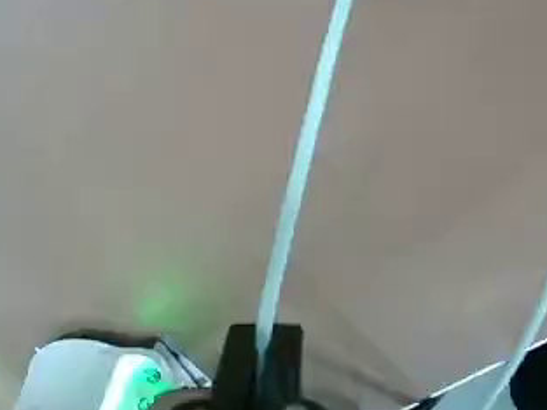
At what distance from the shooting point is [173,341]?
26.37 inches

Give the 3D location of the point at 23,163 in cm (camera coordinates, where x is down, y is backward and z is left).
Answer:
(-3.7, -58.9, 21.4)

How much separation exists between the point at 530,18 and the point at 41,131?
394mm

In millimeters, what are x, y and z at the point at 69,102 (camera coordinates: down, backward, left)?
(-84, -548, 164)

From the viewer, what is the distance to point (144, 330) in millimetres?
669

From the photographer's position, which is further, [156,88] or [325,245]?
[325,245]

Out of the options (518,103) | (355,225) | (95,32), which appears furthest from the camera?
(355,225)

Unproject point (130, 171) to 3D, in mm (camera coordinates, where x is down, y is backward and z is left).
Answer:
(-29, -574, 119)

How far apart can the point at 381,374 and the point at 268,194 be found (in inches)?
8.45

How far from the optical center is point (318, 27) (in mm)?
477

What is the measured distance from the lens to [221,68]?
509 mm

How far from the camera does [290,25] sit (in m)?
0.481

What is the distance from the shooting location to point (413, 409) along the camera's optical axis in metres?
0.661

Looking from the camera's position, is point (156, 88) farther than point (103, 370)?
No

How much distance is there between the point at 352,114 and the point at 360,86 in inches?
0.94

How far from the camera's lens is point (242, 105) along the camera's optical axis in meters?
0.522

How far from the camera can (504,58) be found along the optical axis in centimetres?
46.5

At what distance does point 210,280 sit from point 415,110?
9.63 inches

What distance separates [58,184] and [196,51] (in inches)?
7.22

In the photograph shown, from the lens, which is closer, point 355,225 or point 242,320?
point 355,225

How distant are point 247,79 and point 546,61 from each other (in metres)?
0.217

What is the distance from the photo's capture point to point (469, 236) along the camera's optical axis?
1.800 feet

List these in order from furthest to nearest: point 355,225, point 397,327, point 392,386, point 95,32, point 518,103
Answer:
point 392,386 → point 397,327 → point 355,225 → point 95,32 → point 518,103
